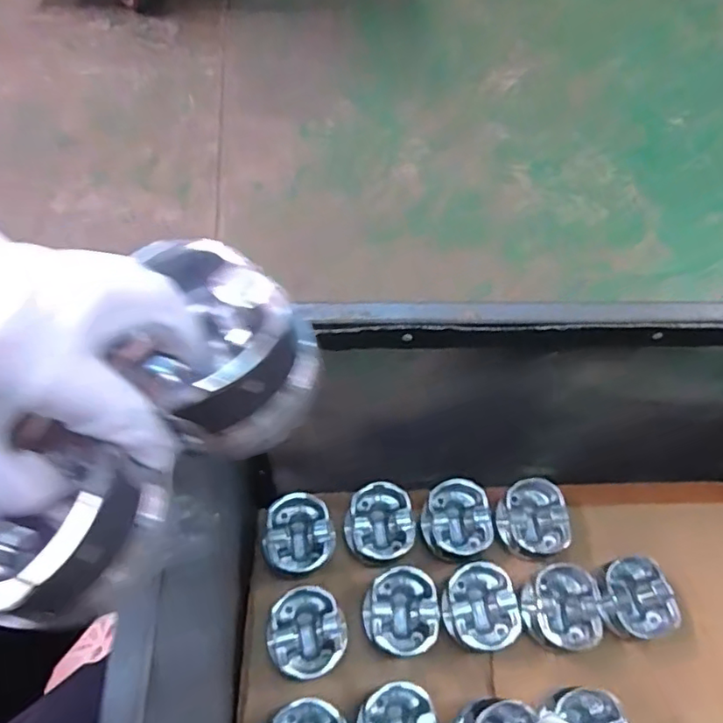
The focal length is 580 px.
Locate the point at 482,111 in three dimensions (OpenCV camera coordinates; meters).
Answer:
(0.336, -0.693, 1.596)

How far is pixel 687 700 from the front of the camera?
0.619m

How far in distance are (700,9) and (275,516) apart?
2090 millimetres

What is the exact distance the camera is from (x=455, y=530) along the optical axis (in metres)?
0.698

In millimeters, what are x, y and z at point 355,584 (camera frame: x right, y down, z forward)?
(-7, 260, 671)

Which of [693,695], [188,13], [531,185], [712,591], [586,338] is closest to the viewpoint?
[586,338]

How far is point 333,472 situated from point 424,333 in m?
0.311

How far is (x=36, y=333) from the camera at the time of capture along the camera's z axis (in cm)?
17.0

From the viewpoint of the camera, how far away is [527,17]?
1.722 m

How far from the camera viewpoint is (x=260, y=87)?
1553 millimetres

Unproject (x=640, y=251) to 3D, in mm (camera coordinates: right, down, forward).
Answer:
(670, -264, 1383)

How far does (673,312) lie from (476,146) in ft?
3.814

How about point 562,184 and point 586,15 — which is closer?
point 562,184

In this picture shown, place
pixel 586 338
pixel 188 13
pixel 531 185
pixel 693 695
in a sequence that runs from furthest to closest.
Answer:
1. pixel 188 13
2. pixel 531 185
3. pixel 693 695
4. pixel 586 338

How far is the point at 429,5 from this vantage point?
5.620ft

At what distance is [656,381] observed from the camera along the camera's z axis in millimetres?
544

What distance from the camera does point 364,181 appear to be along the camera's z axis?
1398 mm

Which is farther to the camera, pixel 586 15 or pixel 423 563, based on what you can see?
pixel 586 15

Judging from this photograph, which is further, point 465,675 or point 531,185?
point 531,185

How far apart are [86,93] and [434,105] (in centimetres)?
91.1

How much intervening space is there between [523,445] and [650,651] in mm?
265

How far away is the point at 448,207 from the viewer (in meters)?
1.331

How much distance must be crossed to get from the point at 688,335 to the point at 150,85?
1.652 metres
